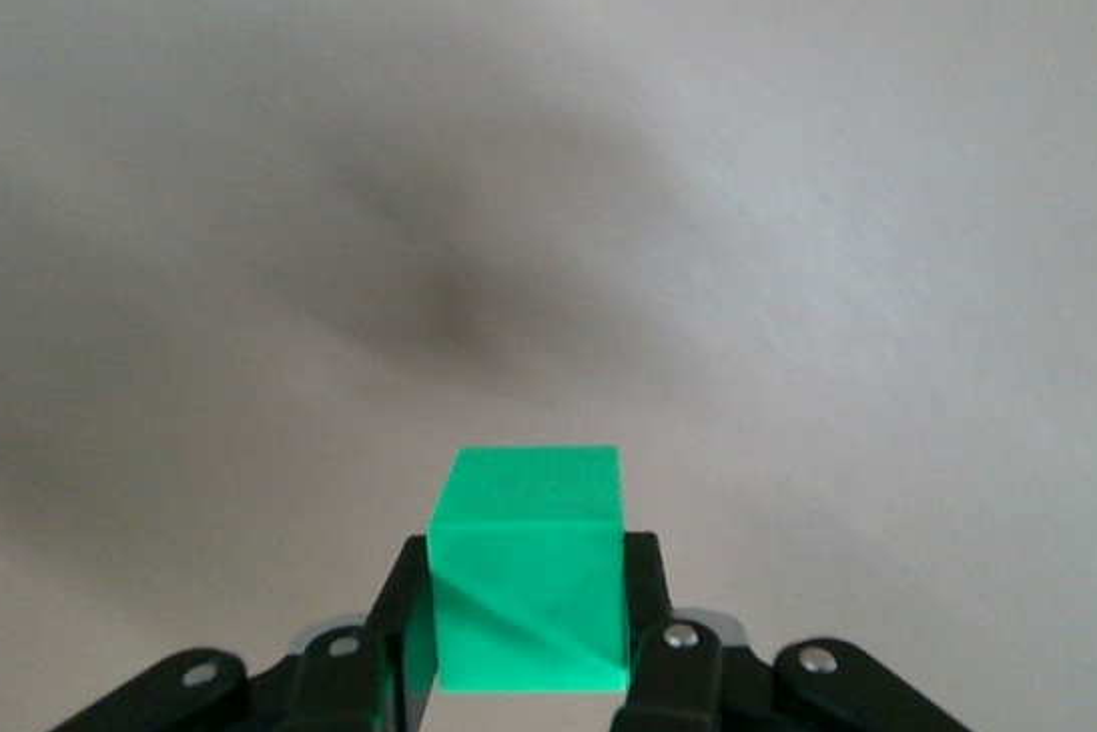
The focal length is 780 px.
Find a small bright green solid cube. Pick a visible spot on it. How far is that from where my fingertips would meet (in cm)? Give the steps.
Where the fingertips would meet: pixel (531, 574), depth ≈ 16.4 cm
Small bright green solid cube: pixel (530, 570), depth ≈ 13.4 cm
Ahead = object depth - fingertip depth = 13.4 - 16.4 = -3.0 cm
Right of the fingertips ≈ 0.2 cm
Down from the fingertips ≈ -1.2 cm
Straight-line distance = √(ahead² + right² + down²) = √((-3.0)² + 0.2² + (-1.2)²) = 3.2 cm
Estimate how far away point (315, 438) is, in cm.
29.3
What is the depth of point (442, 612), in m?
0.136
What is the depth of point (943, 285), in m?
0.272
